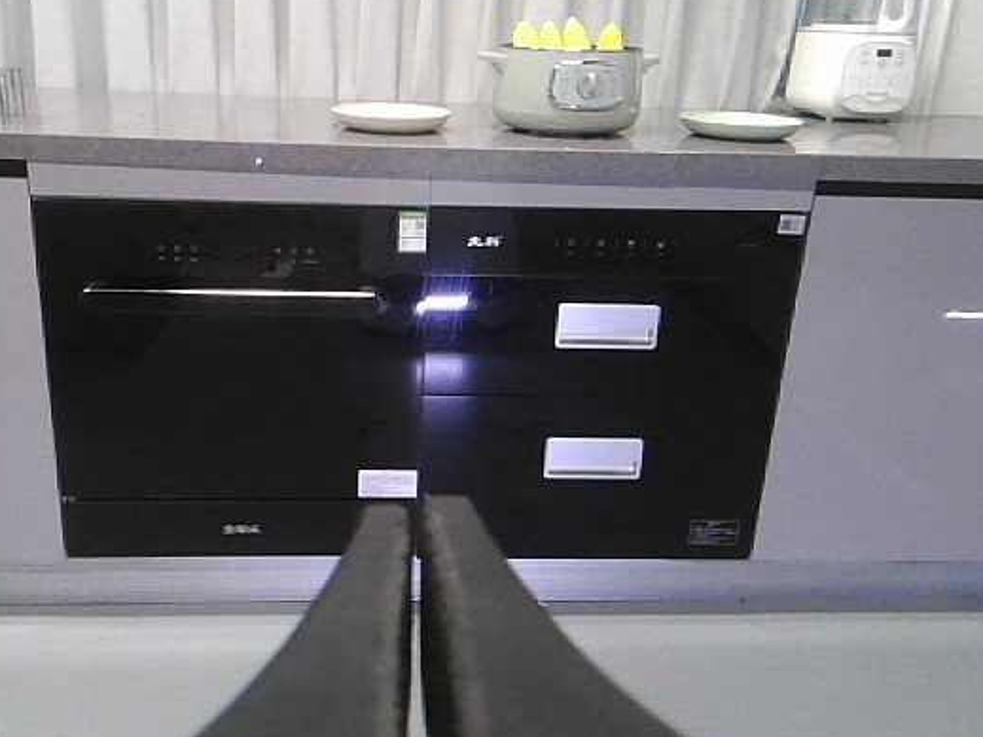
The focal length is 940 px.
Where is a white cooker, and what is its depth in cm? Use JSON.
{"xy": [855, 25], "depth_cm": 182.7}
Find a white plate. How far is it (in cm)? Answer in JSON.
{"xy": [391, 118], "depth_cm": 143.9}
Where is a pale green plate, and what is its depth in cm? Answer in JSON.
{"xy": [741, 125], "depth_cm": 148.9}
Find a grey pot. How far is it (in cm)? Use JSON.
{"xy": [571, 91], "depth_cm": 144.3}
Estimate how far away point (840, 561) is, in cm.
166.2
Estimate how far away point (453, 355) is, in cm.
149.0
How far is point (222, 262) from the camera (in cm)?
141.8
